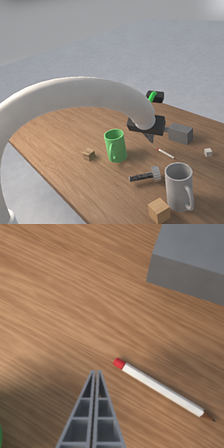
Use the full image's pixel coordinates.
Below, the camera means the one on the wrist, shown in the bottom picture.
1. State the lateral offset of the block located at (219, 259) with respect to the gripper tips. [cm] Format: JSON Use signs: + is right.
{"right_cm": 7.7}
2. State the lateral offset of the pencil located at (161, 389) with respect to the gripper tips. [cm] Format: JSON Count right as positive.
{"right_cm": 5.0}
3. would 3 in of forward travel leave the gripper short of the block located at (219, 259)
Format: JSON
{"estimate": false}
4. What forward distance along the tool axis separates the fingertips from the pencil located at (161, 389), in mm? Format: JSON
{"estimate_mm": 24}
